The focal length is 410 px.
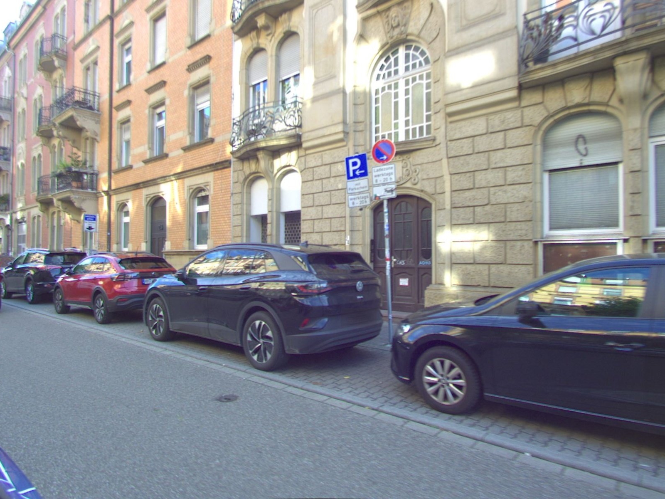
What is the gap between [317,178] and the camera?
1002 cm

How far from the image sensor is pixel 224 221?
490 inches

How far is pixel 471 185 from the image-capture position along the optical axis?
7589 millimetres

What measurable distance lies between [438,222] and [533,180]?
1.83 m

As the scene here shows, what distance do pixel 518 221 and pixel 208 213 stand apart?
919cm

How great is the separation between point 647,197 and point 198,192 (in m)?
11.9

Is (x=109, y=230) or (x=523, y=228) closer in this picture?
(x=523, y=228)

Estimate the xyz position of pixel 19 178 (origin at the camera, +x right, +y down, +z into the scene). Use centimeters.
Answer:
(-2140, -473, 2777)

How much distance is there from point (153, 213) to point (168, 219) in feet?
6.29

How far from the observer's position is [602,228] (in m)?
6.59

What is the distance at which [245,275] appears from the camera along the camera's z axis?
5.52m

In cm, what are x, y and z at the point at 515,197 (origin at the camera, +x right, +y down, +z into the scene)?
(309, -85, 711)

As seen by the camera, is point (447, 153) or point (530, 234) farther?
point (447, 153)

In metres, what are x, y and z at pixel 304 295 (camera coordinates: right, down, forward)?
(-0.32, 0.53, 4.85)

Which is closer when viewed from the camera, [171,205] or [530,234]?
[530,234]

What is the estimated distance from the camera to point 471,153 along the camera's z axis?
7.62m

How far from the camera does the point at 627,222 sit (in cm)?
621

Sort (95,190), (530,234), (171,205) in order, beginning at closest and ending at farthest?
(530,234) → (171,205) → (95,190)

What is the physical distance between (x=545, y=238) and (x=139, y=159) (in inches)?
578

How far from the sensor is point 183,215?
1387 cm

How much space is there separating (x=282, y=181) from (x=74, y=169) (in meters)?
14.9

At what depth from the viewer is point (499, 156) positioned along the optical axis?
7247 millimetres

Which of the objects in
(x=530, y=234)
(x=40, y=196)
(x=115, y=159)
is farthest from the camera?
(x=40, y=196)
